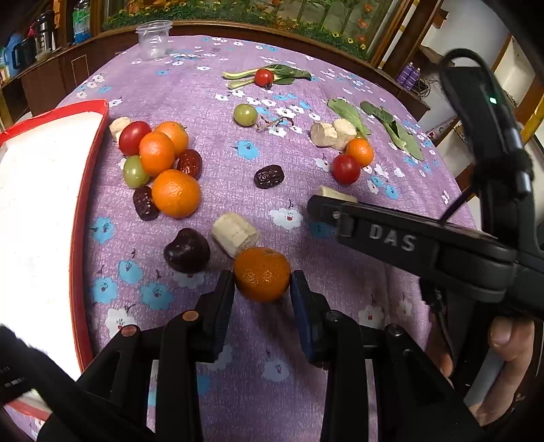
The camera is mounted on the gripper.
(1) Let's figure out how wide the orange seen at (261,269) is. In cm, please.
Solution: 3.2 centimeters.
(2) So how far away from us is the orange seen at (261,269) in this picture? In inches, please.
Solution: 4.5 inches.
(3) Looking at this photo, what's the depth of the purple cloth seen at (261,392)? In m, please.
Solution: 0.104 meters.
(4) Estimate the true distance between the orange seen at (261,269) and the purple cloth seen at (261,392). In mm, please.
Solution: 85 millimeters.
